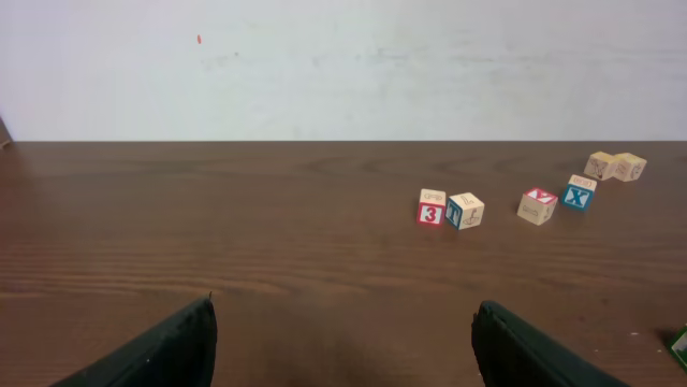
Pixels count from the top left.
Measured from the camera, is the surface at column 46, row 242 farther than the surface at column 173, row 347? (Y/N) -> Y
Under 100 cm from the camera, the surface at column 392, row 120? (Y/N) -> Y
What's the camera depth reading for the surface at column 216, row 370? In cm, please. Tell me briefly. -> Depth: 25.4 cm.
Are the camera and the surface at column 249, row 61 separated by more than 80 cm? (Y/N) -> N
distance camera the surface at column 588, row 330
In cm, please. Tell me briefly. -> Around 28.7 cm.
